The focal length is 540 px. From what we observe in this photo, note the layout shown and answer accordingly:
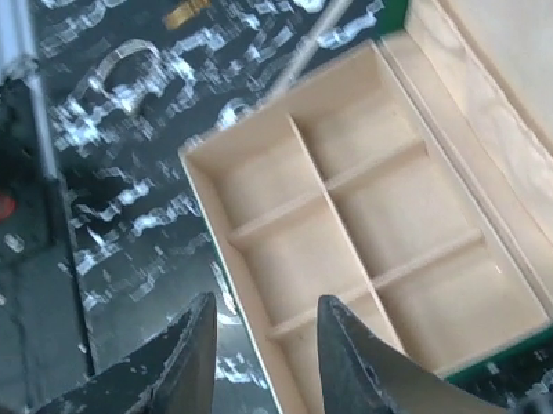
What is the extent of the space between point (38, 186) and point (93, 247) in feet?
0.306

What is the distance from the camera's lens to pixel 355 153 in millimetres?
429

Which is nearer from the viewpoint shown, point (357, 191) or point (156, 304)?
point (357, 191)

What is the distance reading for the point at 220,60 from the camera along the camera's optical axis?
51.4cm

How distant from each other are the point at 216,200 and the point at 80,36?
0.284m

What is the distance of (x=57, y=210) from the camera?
20.33 inches

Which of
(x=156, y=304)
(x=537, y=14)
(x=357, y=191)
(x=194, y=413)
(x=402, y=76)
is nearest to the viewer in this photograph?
(x=194, y=413)

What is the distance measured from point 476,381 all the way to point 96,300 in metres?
0.315

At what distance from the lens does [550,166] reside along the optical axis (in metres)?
0.279

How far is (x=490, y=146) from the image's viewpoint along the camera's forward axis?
1.090 ft

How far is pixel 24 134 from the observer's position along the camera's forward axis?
0.559 metres

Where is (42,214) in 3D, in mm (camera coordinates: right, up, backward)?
(-223, -7, -512)

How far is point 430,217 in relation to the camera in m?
0.393

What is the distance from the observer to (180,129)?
50.1 centimetres

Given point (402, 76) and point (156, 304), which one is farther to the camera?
point (156, 304)

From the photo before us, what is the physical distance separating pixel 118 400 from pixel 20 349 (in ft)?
1.503

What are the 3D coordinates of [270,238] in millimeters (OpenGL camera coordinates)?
(-5, -25, -425)

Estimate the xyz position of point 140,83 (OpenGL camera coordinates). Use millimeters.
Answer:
(-134, 121, -536)

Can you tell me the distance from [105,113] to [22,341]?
229 millimetres

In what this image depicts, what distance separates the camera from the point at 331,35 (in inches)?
18.97

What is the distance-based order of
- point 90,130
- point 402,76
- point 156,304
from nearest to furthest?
point 402,76 < point 156,304 < point 90,130

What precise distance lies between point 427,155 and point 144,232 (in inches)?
9.73

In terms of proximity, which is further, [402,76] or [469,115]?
[402,76]
